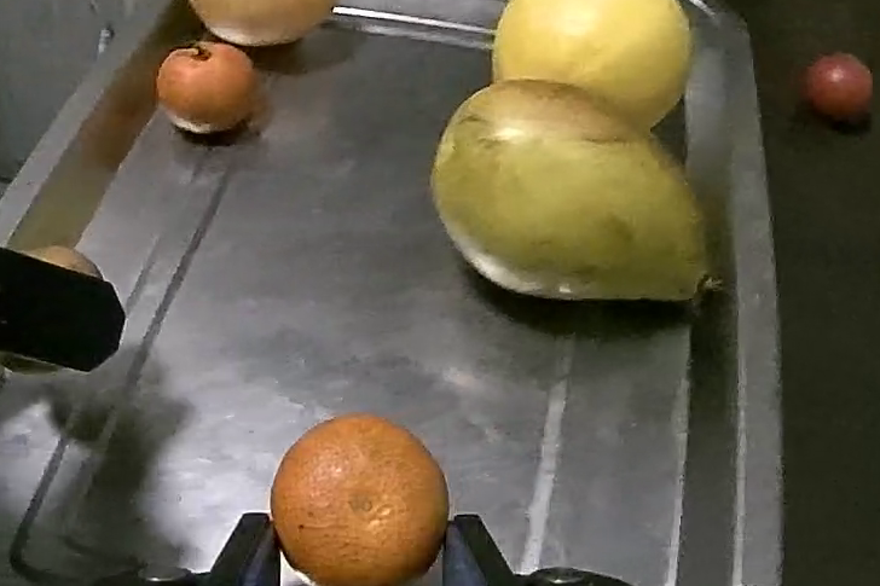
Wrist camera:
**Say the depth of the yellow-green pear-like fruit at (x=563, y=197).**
About 7.7 in.

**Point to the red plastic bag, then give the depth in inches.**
Not in this picture.

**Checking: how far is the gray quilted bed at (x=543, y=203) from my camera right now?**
No gray quilted bed visible.

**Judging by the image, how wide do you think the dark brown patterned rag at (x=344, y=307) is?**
Not in this picture.

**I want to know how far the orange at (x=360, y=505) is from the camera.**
About 5.4 in.

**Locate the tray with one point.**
(x=328, y=264)

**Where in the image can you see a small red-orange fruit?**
(x=209, y=85)

